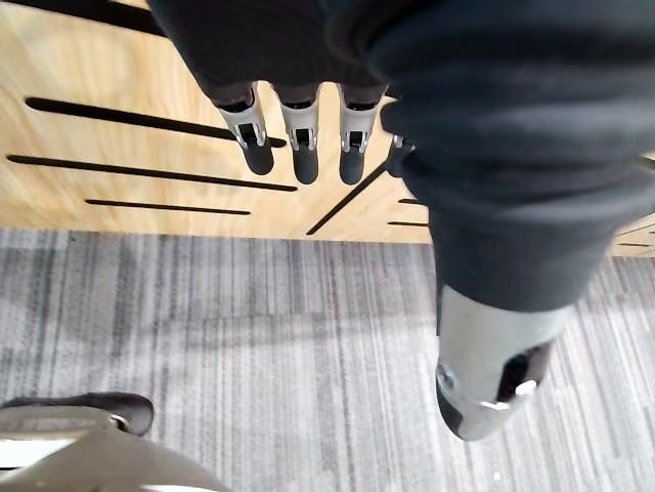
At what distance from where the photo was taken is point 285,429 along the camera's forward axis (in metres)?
0.614

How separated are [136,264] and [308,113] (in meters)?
0.596

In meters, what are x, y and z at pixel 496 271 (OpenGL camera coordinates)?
(0.036, -0.004, -0.069)

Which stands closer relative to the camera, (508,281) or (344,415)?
(508,281)

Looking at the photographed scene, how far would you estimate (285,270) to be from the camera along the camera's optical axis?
717 millimetres

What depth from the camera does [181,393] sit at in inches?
21.95

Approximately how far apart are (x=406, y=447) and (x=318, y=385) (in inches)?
10.12

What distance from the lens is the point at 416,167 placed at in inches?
2.79

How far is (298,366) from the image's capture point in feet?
2.177

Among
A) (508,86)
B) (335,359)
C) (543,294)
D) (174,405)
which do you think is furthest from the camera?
(335,359)

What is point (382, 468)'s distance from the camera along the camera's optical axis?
2.211 ft

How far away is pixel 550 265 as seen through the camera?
6.4 cm

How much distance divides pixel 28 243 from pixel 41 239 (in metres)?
0.020

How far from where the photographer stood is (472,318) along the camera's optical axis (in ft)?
0.260

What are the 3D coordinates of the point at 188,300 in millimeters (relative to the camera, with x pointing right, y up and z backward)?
(-293, -92, -617)

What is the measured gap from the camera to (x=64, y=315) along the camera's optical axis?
1.753 ft

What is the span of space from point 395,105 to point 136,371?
64.1 cm

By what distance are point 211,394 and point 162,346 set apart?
0.125 meters

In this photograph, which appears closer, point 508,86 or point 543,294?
point 508,86

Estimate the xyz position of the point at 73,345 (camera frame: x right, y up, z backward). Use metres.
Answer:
(-0.444, -0.154, -0.523)

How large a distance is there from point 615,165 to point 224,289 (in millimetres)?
668

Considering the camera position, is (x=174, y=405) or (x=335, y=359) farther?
(x=335, y=359)

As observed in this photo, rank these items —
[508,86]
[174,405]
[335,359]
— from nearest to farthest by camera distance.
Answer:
[508,86]
[174,405]
[335,359]
